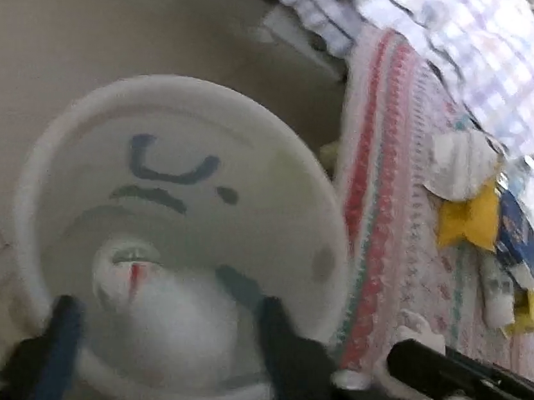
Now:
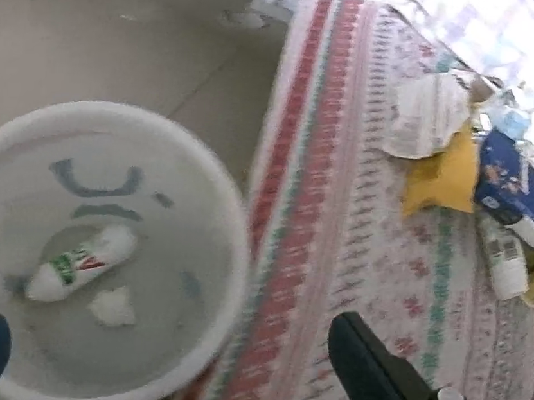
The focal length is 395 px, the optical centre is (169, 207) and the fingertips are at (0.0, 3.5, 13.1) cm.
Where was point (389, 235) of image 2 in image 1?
[427, 260]
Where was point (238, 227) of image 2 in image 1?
[339, 233]
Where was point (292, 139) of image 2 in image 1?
[368, 163]
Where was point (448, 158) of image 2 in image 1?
[477, 205]
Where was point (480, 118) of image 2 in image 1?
[500, 177]
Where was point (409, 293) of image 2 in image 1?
[439, 312]
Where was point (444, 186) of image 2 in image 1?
[472, 227]
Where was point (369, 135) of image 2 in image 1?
[415, 172]
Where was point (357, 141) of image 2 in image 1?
[409, 176]
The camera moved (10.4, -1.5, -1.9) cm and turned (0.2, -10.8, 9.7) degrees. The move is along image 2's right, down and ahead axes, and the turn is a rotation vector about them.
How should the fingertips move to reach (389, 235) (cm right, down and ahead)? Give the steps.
Same point in image 1: (427, 260)
Lens distortion: too large to triangulate
Depth by eye ≈ 23.3 cm
Right of the camera ≈ 14.6 cm
Down from the camera ≈ 1.8 cm
From the fingertips = (right, down, depth) − fingertips = (14.6, 1.8, 23.3) − (0.0, 3.5, 13.1) = (14.6, -1.7, 10.2) cm
Between the fingers? no
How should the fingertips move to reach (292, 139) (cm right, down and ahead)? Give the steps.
Same point in image 1: (368, 163)
Lens distortion: too large to triangulate
Depth by eye ≈ 25.1 cm
Right of the camera ≈ 8.2 cm
Down from the camera ≈ -4.6 cm
From the fingertips = (right, down, depth) − fingertips = (8.2, -4.6, 25.1) − (0.0, 3.5, 13.1) = (8.2, -8.1, 12.0) cm
Between the fingers? no
